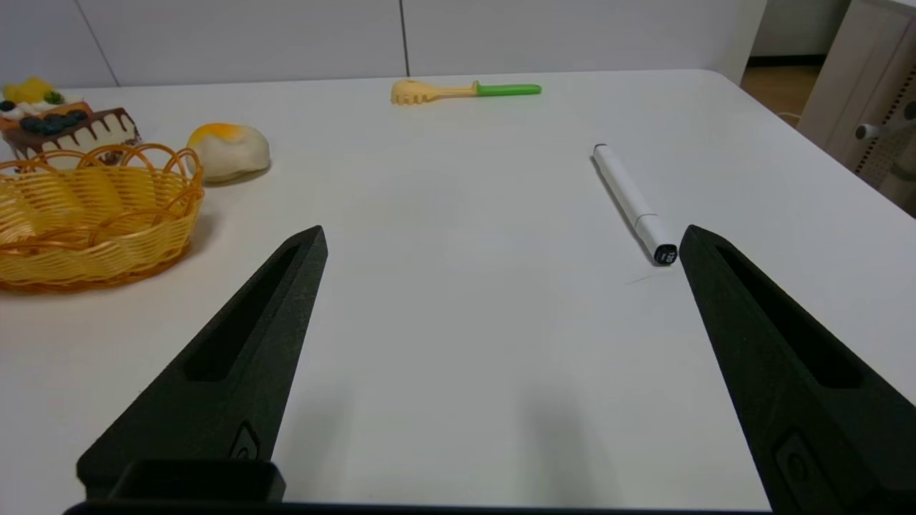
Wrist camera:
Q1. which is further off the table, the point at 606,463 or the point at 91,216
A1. The point at 91,216

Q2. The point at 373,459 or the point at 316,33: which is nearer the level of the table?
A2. The point at 373,459

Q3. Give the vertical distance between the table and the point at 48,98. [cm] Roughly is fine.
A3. 4cm

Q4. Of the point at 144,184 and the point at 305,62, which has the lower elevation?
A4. The point at 305,62

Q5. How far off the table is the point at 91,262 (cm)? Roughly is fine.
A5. 3cm

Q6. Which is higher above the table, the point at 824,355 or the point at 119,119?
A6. The point at 824,355

